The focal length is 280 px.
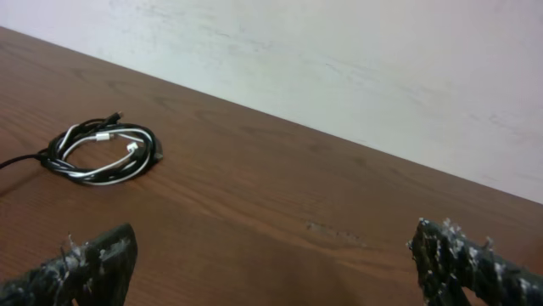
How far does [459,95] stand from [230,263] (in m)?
0.52

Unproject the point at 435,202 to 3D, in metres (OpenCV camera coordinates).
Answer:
(0.288, 0.088, 0.473)

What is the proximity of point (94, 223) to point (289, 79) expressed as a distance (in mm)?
438

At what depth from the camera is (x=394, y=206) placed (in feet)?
1.43

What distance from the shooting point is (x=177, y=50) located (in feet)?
2.01

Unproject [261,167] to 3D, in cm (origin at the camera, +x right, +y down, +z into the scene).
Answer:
(-1.2, 2.6, 43.9)

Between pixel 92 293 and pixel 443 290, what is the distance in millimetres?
100

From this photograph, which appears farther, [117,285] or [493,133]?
[493,133]

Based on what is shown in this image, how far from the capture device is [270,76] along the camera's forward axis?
590 mm

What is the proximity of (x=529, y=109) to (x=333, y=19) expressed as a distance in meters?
0.40

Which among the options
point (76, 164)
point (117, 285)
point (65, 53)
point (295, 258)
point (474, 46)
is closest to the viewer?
point (117, 285)

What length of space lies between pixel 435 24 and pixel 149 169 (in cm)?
53.3

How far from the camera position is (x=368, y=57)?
53.0cm

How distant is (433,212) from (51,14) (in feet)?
2.98

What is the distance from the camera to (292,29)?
0.54m

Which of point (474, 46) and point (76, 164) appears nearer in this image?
point (76, 164)

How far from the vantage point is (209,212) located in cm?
33.3

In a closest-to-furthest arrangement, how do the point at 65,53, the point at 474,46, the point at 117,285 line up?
the point at 117,285 → the point at 474,46 → the point at 65,53

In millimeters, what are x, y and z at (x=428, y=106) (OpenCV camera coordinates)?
(319, -90, 546)

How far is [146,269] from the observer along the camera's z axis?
255 mm

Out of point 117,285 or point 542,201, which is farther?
point 542,201

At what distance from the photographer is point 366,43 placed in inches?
20.50

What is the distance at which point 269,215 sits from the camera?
35.3cm
